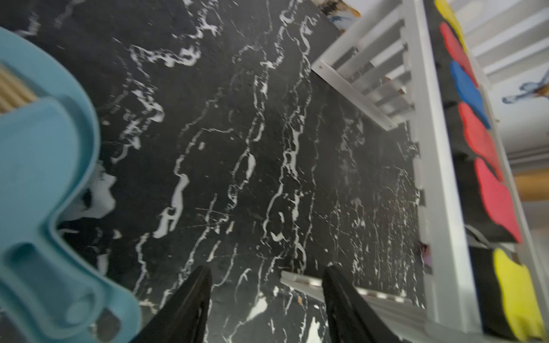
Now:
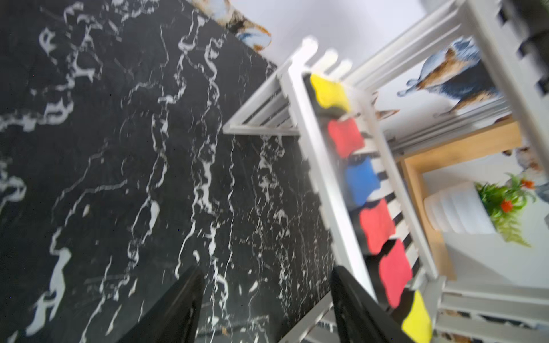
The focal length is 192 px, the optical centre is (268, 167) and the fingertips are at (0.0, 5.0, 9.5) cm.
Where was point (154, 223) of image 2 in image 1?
[251, 175]
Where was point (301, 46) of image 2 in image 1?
out of view
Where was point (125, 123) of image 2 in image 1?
[235, 78]
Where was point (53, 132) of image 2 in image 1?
[184, 72]
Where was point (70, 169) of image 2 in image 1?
[193, 107]
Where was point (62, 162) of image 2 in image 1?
[188, 99]
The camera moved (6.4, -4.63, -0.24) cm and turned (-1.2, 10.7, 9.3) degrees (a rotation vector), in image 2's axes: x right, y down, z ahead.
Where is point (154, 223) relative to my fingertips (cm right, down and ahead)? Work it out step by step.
Same point in image 1: (251, 175)
Lens distortion: small
Corrected for the turn = (251, 175) rotated by (1.2, -10.7, -9.3) degrees = (215, 177)
Shift in x = 215 - 154 = 61 px
Pixels from centre = 215 - 268 = -53 px
Depth = (focal length * move right - pixels from centre * move ahead) / shift = (192 * 6.4 - (-53) * (-0.24)) / 61 = (1228.8 - 12.72) / 61 = 1216.08 / 61 = 19.9 cm
Right of the camera ~ -11.7 cm
Down from the camera ~ 5.5 cm
From the fingertips = (right, down, depth) - fingertips = (-11.7, 5.5, 19.9) - (0.0, 5.0, 9.5) = (-11.7, 0.5, 10.4) cm
Is that point where the fingertips would close? no
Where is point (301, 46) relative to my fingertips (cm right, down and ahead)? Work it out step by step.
Same point in image 1: out of view, so can't triangulate
Estimated depth ~ 18.6 cm
Right of the camera ~ 3.2 cm
Down from the camera ~ -11.0 cm
From the fingertips = (right, down, depth) - fingertips = (3.2, -11.0, 18.6) - (0.0, 5.0, 9.5) = (3.2, -16.0, 9.1) cm
Is that point where the fingertips would close? no
